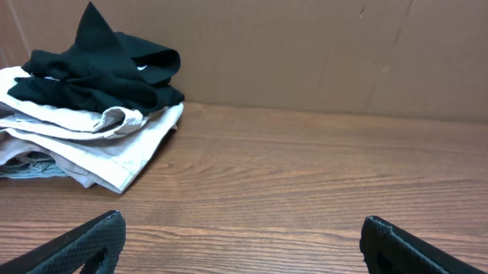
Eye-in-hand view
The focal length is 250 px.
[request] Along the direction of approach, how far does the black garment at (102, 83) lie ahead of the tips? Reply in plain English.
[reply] Something like 26.5 cm.
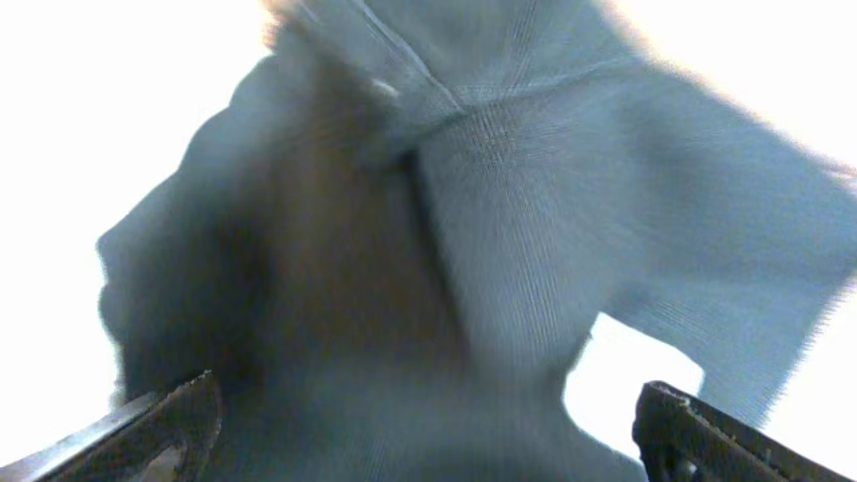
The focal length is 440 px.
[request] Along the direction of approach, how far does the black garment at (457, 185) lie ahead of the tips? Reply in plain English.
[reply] Something like 15.4 cm.
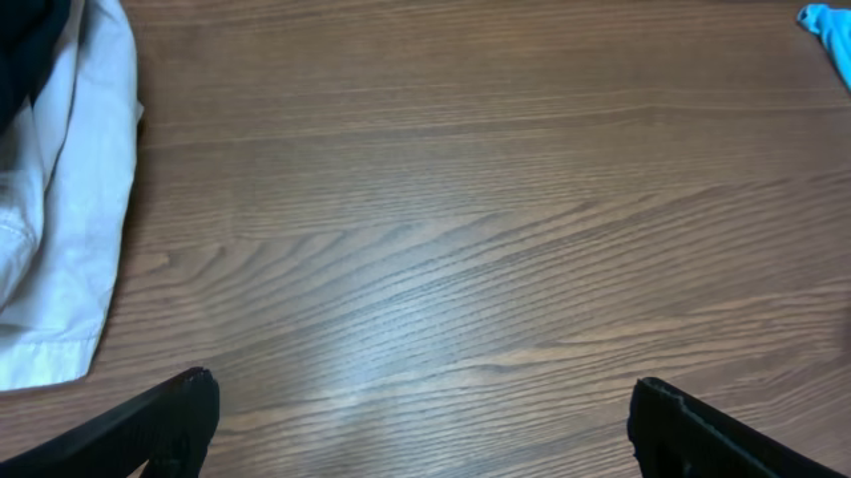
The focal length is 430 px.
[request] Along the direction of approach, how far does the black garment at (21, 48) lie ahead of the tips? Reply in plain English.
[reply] Something like 18.9 cm.
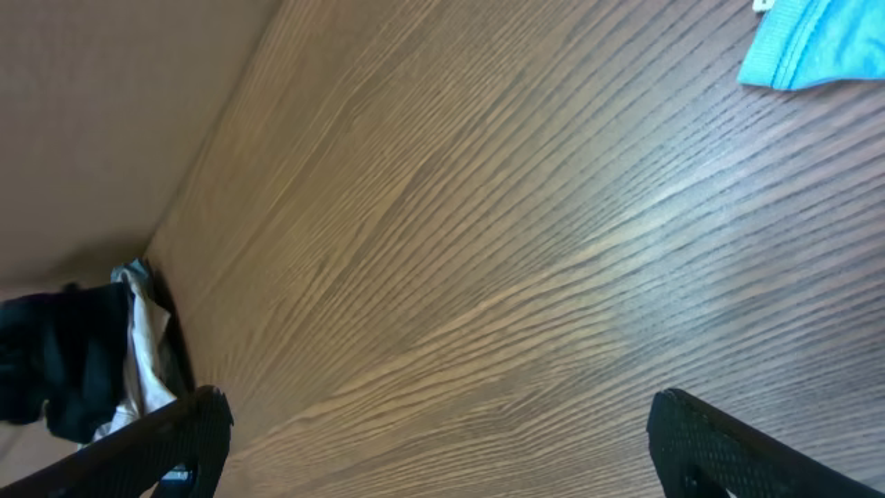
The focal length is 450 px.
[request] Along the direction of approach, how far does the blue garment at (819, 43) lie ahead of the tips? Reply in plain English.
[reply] Something like 13.2 cm.
